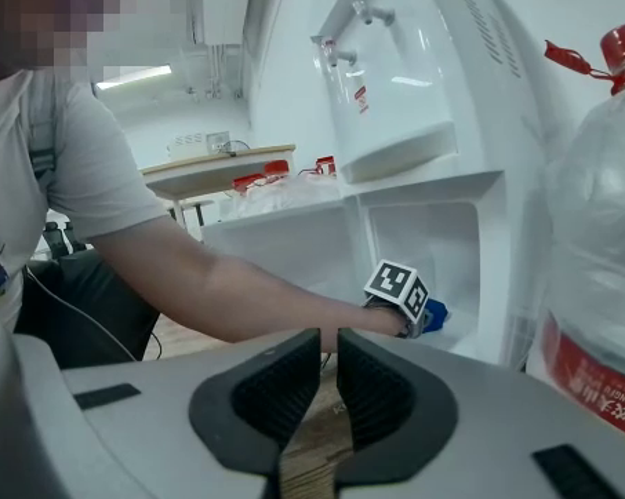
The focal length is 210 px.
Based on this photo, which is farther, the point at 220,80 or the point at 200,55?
the point at 220,80

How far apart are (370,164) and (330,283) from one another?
0.278 meters

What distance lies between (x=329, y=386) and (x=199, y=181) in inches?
49.31

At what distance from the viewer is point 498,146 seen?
13.9 centimetres

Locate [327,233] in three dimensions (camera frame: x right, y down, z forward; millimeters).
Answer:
(31, -32, 425)

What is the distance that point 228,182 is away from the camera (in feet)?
4.547

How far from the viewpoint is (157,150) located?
2538 mm

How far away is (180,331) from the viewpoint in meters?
0.843

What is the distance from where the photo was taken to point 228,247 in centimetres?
36.7

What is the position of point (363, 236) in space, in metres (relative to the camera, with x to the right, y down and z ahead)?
(0.108, -0.027, 0.429)

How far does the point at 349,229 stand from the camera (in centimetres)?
43.5

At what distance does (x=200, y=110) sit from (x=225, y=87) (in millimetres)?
525

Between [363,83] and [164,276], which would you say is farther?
[363,83]

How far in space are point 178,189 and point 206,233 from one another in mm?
1225

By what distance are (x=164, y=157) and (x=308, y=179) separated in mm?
3279

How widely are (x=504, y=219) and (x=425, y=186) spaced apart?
111 mm

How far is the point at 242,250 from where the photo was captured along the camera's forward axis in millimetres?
376

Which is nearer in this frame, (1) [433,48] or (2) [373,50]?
(1) [433,48]

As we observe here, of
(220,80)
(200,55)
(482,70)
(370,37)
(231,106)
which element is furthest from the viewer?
(231,106)

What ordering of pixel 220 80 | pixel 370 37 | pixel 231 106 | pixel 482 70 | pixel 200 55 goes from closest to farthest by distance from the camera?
pixel 482 70 < pixel 370 37 < pixel 200 55 < pixel 220 80 < pixel 231 106

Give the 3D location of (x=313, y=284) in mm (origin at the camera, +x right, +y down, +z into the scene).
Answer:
(2, 75, 444)

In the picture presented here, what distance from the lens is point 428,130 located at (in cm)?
16.6

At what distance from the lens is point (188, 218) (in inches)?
121.44
